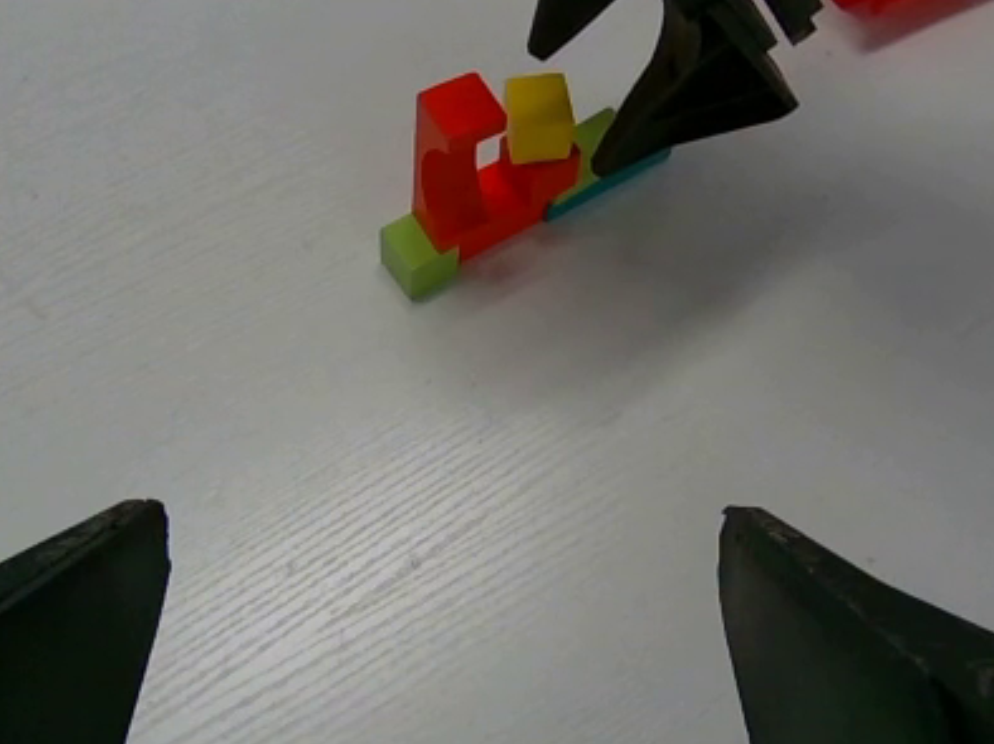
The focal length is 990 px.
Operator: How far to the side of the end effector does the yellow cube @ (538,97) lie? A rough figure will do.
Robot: Right by 0.03 meters.
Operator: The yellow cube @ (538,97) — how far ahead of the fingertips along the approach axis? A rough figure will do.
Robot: 0.27 meters.
